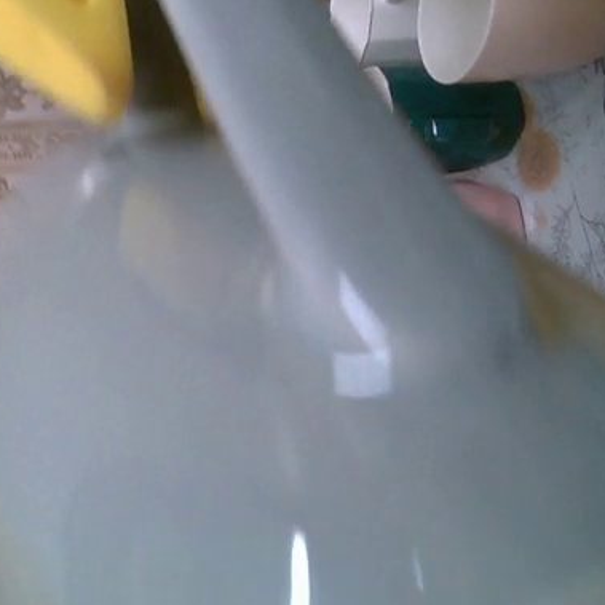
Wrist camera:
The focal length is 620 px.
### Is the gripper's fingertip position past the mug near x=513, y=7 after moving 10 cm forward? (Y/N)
N

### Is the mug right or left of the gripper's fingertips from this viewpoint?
Right

